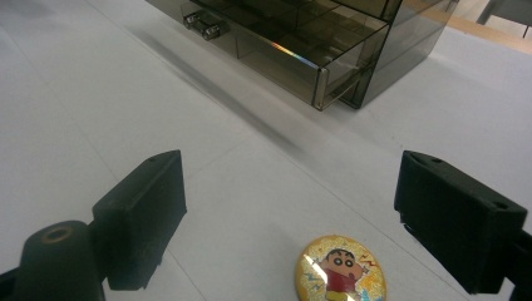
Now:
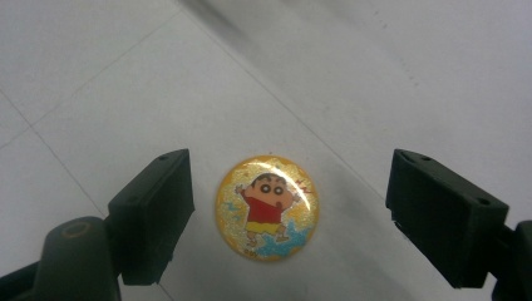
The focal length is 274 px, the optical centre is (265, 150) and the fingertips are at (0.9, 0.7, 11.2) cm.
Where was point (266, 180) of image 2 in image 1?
[337, 254]
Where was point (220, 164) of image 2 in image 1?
[294, 243]
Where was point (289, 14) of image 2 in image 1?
[332, 137]
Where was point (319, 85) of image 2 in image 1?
[363, 185]
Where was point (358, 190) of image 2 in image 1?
[413, 266]
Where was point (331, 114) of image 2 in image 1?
[377, 206]
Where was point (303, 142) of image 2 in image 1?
[359, 226]
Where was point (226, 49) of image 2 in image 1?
[290, 159]
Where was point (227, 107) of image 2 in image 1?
[296, 199]
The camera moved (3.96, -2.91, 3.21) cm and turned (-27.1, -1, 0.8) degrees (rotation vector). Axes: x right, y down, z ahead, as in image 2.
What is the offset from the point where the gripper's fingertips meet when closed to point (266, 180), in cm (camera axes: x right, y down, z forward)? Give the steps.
In image 1: (337, 254)
Lens distortion: small
Corrected for the turn = (337, 254) rotated by (27.1, 1, -0.8) degrees = (338, 119)
Shift in x = 338 - 266 = 72 px
Pixels from centre = 338 - 265 = 73 px
Depth = (focal length · move right - pixels from centre · move ahead) / shift = (274 · 3.96 - 73 · 3.21) / 72 = (1085.04 - 234.33) / 72 = 850.71 / 72 = 11.8 cm
Right of the camera = (x - centre x) · depth / focal length = (266 - 265) · 11.8 / 274 = 0.0 cm
Down from the camera = (y - centre y) · depth / focal length = (180 - 150) · 11.8 / 274 = 1.3 cm
From the fingertips = (right, down, depth) - fingertips = (0.0, 1.3, 11.8) - (0.9, 0.7, 11.2) = (-0.9, 0.6, 0.6) cm
Between the fingers? yes
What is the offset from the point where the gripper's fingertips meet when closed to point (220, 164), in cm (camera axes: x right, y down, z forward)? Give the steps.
In image 1: (294, 243)
Lens distortion: small
Corrected for the turn = (294, 243) rotated by (27.1, 1, -0.8) degrees = (298, 109)
Shift in x = 298 - 220 = 78 px
Pixels from centre = 298 - 265 = 33 px
Depth = (focal length · move right - pixels from centre · move ahead) / shift = (274 · 3.96 - 33 · 3.21) / 78 = (1085.04 - 105.93) / 78 = 979.11 / 78 = 12.6 cm
Right of the camera = (x - centre x) · depth / focal length = (220 - 265) · 12.6 / 274 = -2.1 cm
Down from the camera = (y - centre y) · depth / focal length = (164 - 150) · 12.6 / 274 = 0.6 cm
From the fingertips = (right, down, depth) - fingertips = (-2.1, 0.6, 12.6) - (0.9, 0.7, 11.2) = (-3.0, -0.1, 1.4) cm
Between the fingers? maybe
